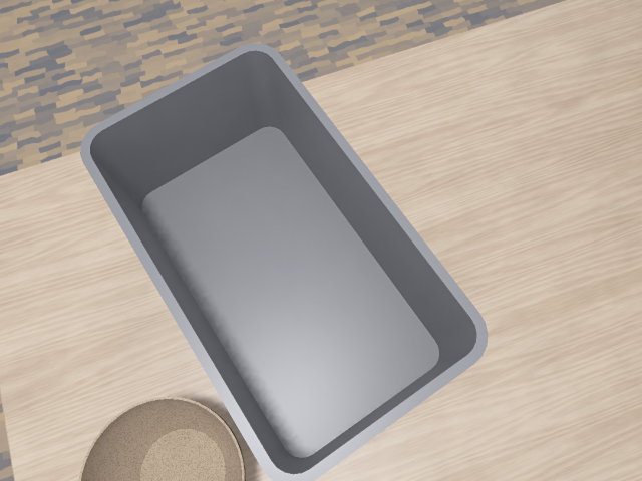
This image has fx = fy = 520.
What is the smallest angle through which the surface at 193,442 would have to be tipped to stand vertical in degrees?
90°.
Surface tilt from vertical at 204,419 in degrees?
27°.
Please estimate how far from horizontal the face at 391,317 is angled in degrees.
0°.
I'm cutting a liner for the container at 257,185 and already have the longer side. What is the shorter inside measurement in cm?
17.8 centimeters.
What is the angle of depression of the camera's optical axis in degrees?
72°.
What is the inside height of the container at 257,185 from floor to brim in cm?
13.2 centimeters.
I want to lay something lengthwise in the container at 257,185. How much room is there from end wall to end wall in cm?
32.0 centimeters.
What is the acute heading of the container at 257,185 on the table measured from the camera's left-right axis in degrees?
56°.
